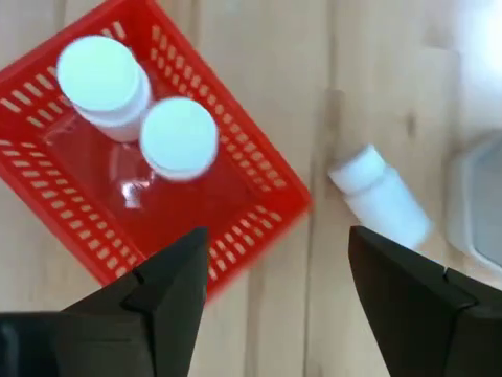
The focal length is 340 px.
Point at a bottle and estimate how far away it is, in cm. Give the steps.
Position in the image: (103, 79)
Endpoints: (77, 110), (139, 65)
Apparent span = √((139 − 77)² + (110 − 65)²) = 77 px
True span ≈ 3.5 cm
Depth = focal length × true span / apparent span = 340 × 3.5 / 77 = 15.5 cm
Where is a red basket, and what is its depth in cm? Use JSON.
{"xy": [116, 213], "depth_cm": 22.1}
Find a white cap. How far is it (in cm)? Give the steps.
Position in the image: (179, 131)
Endpoints: (178, 97), (178, 179)
Apparent span = 179 − 97 = 82 px
True span ≈ 3.9 cm
Depth = focal length × true span / apparent span = 340 × 3.9 / 82 = 16.2 cm
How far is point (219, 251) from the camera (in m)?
0.213
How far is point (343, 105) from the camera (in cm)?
26.0
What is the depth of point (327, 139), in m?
0.256
